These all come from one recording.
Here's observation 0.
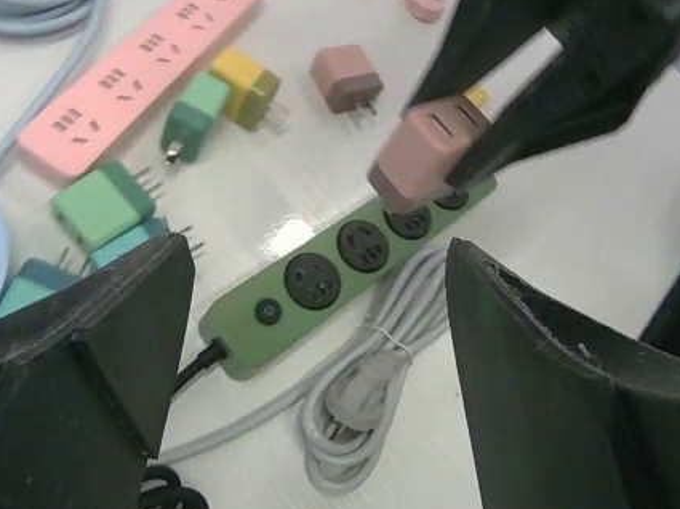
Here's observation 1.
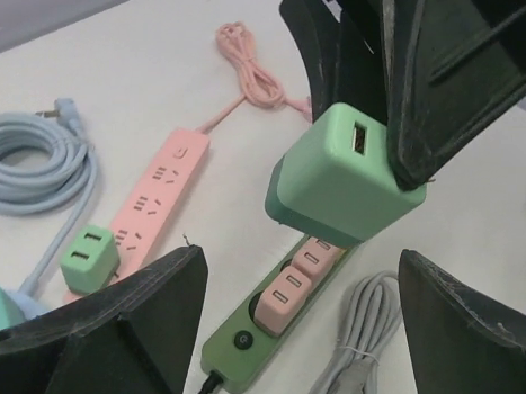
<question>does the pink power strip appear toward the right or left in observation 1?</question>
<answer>left</answer>
